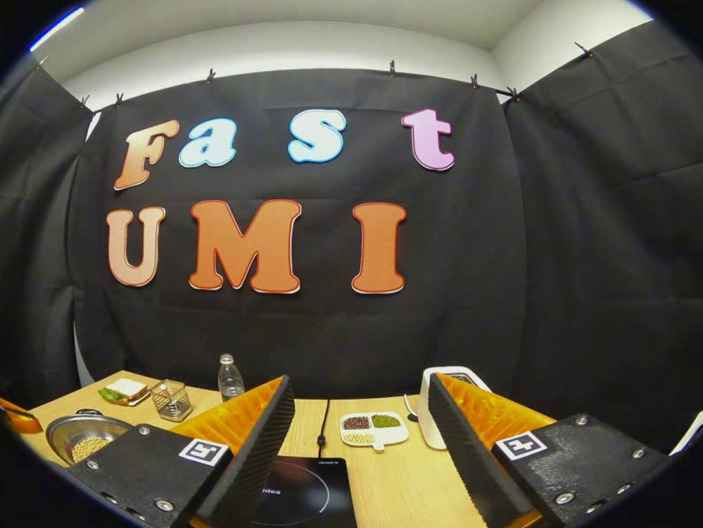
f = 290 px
Question: Quick one: depth of the spot at pixel [193, 236]? Use millimetres. No need to be exact.
Answer: 810 millimeters.

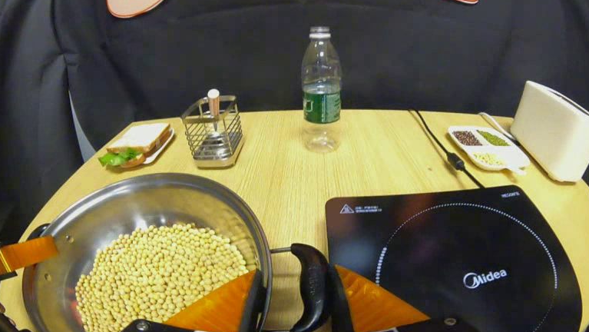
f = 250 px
Question: Quick one: depth of the induction cooktop at [451, 250]? Use millimetres. No need to be exact.
Answer: 176 millimeters.

